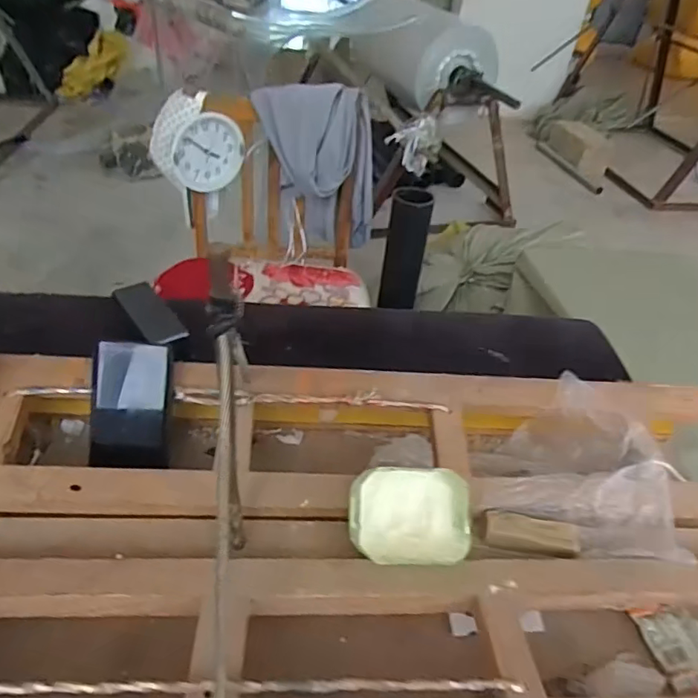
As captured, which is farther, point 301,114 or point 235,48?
point 235,48

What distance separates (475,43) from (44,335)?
7.073 feet

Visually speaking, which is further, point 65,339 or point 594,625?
point 65,339

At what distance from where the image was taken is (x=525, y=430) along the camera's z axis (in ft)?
2.064

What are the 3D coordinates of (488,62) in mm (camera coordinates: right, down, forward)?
(607, -1241, 2371)

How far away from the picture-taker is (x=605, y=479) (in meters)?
0.536

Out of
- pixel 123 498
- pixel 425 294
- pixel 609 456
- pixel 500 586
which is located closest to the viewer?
pixel 500 586

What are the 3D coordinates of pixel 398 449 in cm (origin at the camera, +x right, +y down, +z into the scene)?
(5.5, 11.1, 60.3)

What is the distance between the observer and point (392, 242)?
1.231 meters

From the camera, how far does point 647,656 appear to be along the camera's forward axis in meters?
0.479

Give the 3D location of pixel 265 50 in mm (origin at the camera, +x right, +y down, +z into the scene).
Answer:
(-381, -1356, 2478)

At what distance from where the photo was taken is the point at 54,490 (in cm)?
48.8

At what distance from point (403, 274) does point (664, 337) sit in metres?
0.908

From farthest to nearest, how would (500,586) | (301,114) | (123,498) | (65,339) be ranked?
1. (301,114)
2. (65,339)
3. (123,498)
4. (500,586)

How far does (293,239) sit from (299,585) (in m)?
0.983

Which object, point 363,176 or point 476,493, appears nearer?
point 476,493

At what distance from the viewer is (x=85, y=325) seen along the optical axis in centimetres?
89.3

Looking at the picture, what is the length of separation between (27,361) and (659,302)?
5.478 feet

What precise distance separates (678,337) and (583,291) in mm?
306

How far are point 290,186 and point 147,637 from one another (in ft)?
3.101

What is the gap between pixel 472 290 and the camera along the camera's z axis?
153.3cm

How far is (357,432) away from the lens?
641 millimetres

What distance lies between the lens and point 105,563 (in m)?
0.436
